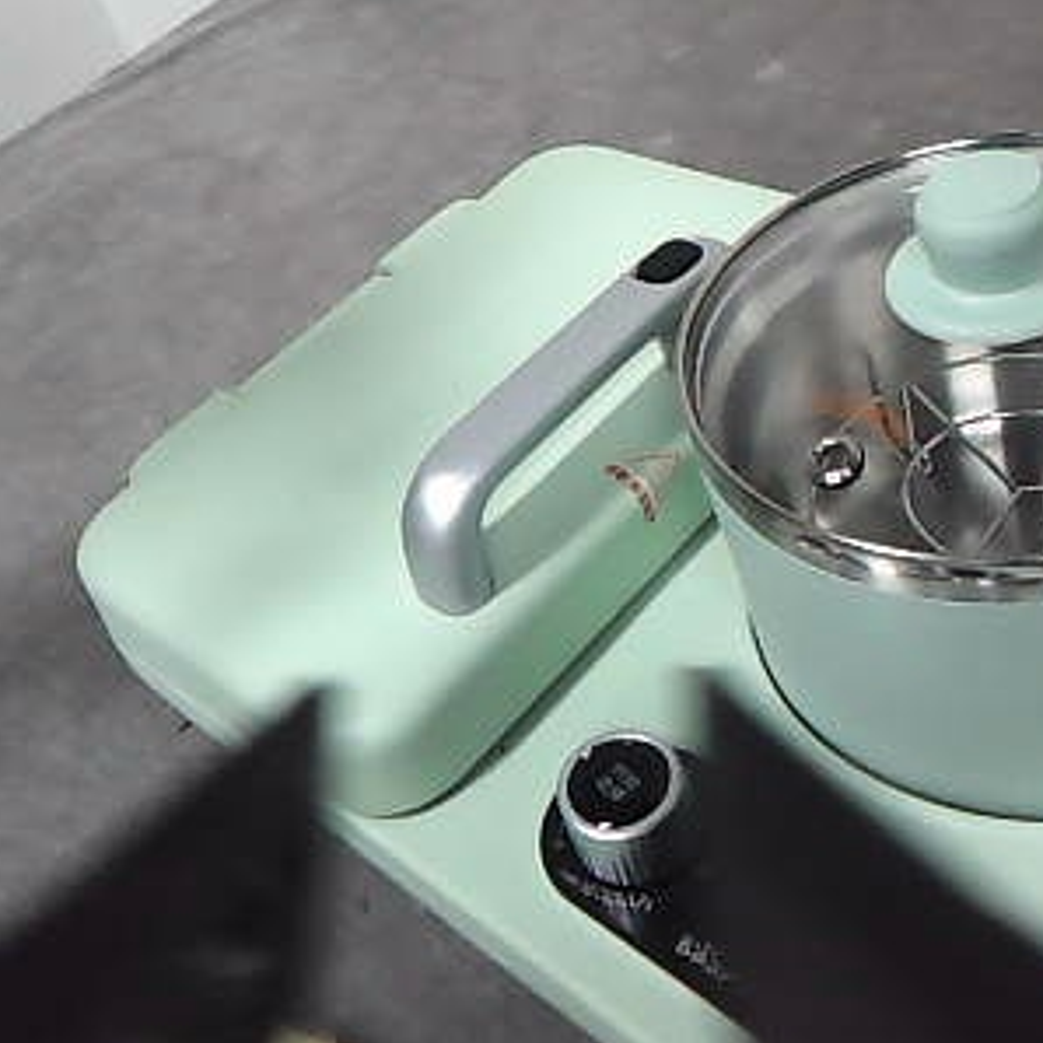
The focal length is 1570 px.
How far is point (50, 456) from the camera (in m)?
0.702
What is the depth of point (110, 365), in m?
0.744
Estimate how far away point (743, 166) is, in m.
0.715
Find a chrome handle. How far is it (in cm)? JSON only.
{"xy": [456, 477], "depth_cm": 42.6}
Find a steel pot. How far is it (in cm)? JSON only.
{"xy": [1023, 390], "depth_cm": 37.3}
